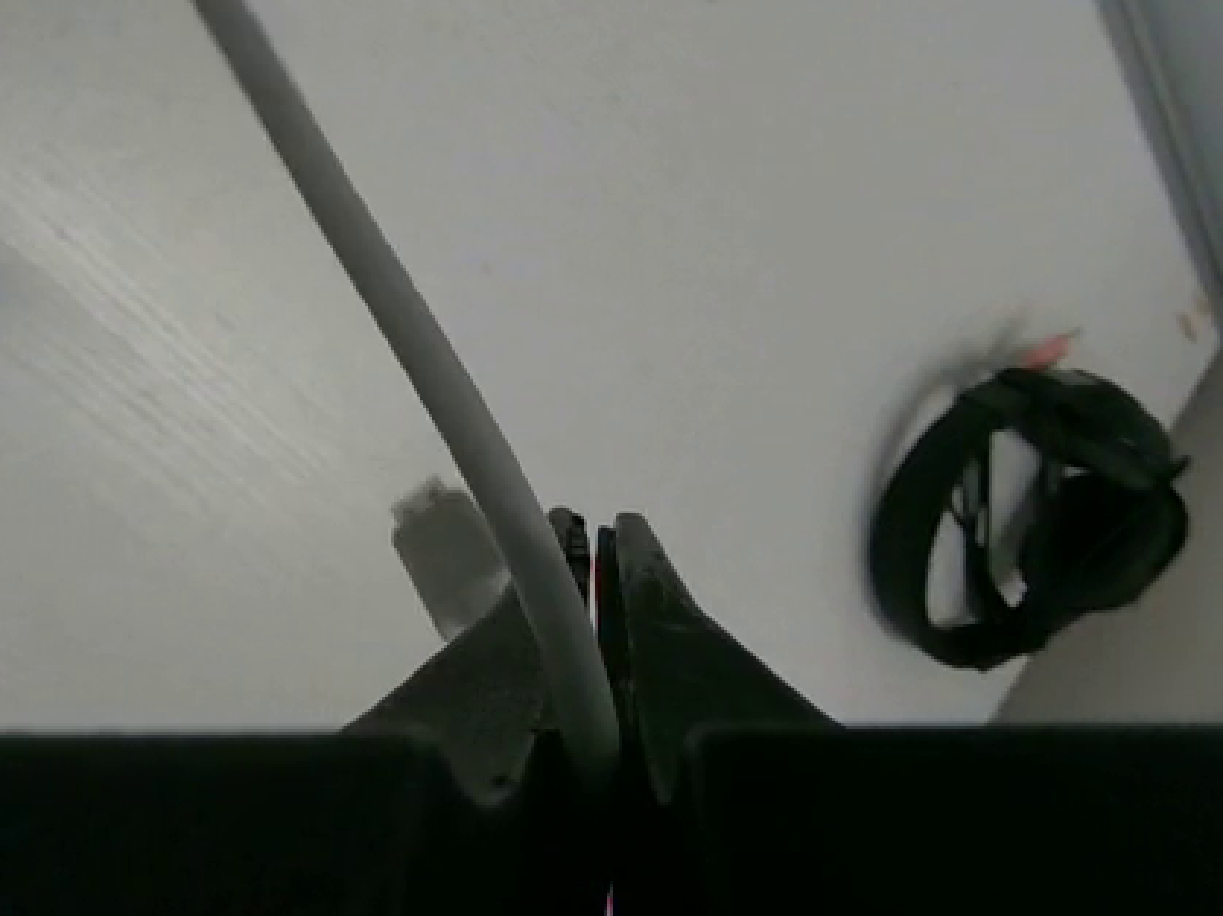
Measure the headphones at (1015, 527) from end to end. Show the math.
Real span ≈ 17.7 cm
Endpoints: (906, 636), (1138, 405)
Span in pixels = √((1138 − 906)² + (636 − 405)²) = 327 px
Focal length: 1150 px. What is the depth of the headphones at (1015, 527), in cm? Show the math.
Depth = focal length × real span / span in pixels = 1150 × 17.7 / 327 = 62.2 cm
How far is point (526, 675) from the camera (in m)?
0.09
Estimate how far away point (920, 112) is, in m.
0.56
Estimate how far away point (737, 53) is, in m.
0.48
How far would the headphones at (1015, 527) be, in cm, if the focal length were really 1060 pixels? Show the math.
Depth = focal length × real span / span in pixels = 1060 × 17.7 / 327 = 57.4 cm
